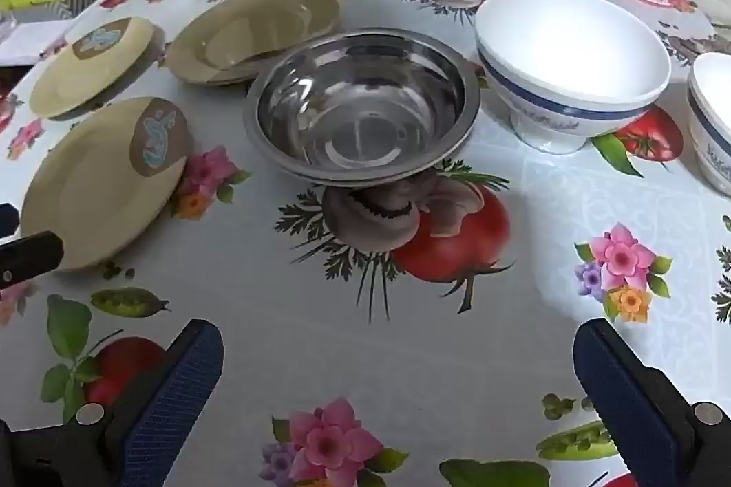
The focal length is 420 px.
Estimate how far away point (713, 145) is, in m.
0.187
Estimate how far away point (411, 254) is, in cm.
20.9
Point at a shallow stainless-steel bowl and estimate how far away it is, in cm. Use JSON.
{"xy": [367, 106], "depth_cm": 27.0}
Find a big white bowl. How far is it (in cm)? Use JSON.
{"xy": [574, 67], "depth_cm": 24.1}
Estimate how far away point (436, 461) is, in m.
0.151
